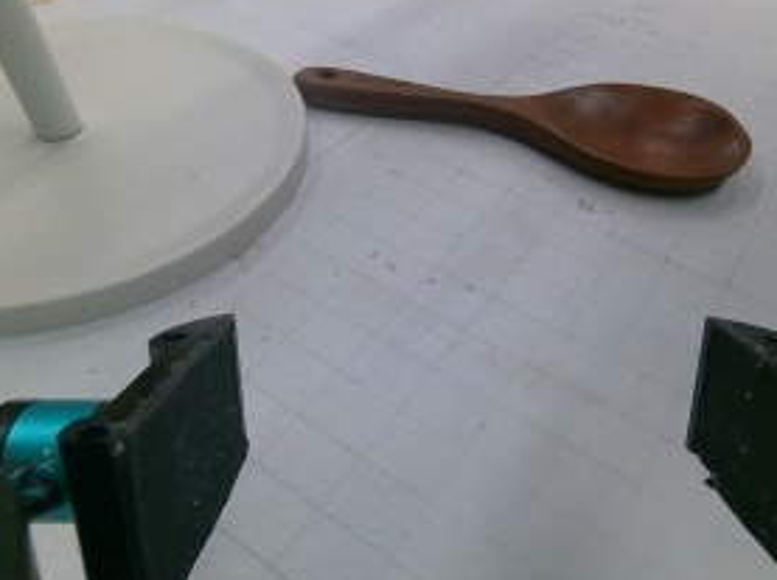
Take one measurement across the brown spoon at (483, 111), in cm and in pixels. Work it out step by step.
True span ≈ 21.1 cm
Edge pixels: (293, 80), (749, 156)
Span in the image = √((749 − 293)² + (156 − 80)²) = 462 px
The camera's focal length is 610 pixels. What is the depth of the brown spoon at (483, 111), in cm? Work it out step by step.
Distance = focal length × true span / span in the image = 610 × 21.1 / 462 = 27.9 cm
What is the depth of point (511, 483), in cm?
17.5
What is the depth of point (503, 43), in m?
0.354
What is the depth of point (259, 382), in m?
0.193
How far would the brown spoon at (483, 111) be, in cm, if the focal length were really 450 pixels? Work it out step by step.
Distance = focal length × true span / span in the image = 450 × 21.1 / 462 = 20.6 cm
